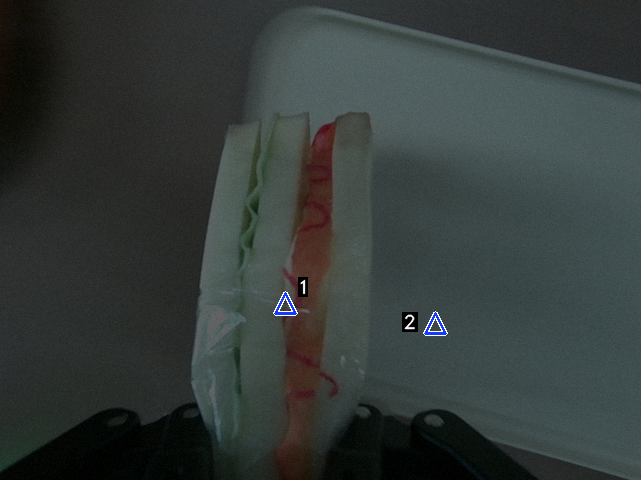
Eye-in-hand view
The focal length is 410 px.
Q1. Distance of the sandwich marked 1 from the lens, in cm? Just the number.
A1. 10.3

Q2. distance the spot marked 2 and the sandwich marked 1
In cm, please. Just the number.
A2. 22.6

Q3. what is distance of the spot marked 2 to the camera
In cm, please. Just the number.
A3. 30.3

